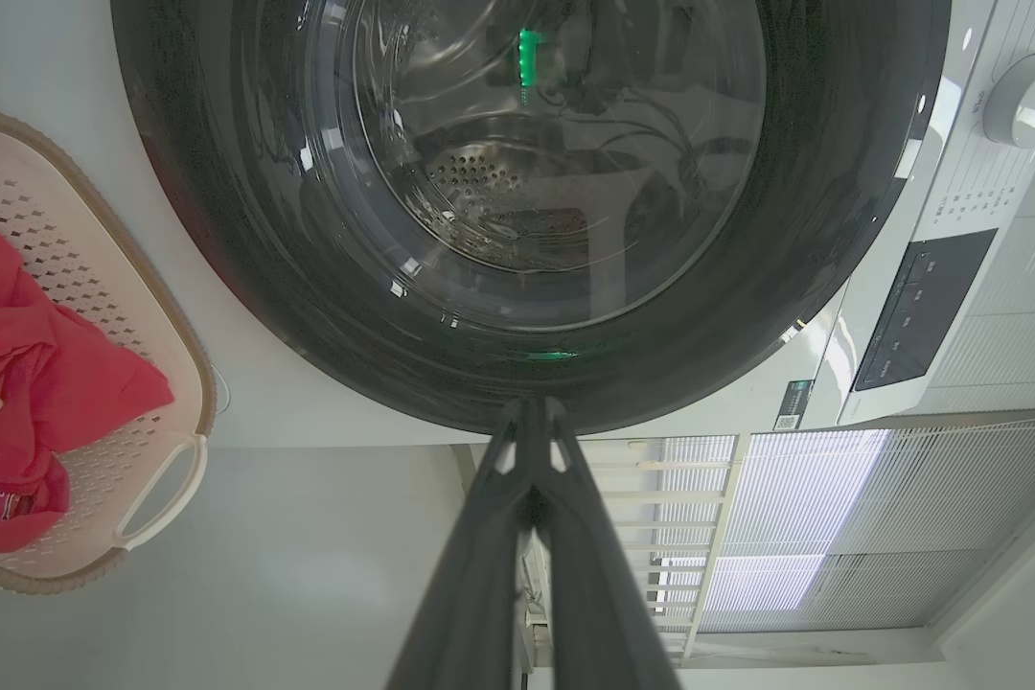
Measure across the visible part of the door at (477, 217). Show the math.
True size ~ 48.6 cm
Opposite edges: (179, 217), (885, 217)
Size in pixels = 885 - 179 = 706 px
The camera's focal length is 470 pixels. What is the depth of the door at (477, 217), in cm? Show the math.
Distance = focal length * true size / size in pixels = 470 * 48.6 / 706 = 32.4 cm
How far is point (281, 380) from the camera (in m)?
0.454
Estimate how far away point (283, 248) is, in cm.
34.1
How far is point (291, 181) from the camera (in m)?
0.328
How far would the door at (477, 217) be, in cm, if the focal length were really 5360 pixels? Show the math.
Distance = focal length * true size / size in pixels = 5360 * 48.6 / 706 = 369.0 cm
